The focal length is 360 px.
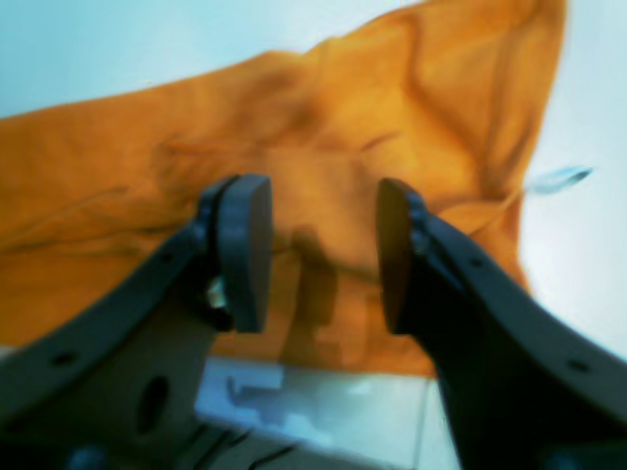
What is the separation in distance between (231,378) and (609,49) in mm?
260

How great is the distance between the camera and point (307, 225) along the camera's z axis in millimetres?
187

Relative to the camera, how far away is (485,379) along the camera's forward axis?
6.6 cm

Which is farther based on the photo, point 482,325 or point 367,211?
point 367,211

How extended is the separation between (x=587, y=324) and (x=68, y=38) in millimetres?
339

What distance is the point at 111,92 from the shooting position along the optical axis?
22.3cm

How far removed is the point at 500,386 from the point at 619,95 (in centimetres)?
16.4

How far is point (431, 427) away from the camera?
0.622 ft

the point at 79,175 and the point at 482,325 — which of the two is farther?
the point at 79,175

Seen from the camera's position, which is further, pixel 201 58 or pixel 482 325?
pixel 201 58

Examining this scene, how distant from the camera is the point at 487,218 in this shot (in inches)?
6.72

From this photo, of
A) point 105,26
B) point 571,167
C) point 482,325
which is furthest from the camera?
point 105,26

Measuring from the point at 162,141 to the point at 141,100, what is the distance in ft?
0.101

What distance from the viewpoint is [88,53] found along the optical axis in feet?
0.747

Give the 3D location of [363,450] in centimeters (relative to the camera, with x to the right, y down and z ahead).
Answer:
(2.9, 12.3, 20.4)

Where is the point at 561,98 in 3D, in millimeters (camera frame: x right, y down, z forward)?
(114, -62, 161)

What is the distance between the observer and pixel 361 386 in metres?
0.199

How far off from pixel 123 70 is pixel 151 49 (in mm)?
23

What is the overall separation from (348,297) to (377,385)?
0.171ft

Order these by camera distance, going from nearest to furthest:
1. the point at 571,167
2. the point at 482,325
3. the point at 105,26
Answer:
1. the point at 482,325
2. the point at 571,167
3. the point at 105,26

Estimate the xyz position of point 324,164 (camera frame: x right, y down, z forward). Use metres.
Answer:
(0.006, -0.037, 0.187)

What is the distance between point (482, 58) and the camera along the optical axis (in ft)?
0.540

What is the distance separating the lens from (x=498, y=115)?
0.167m
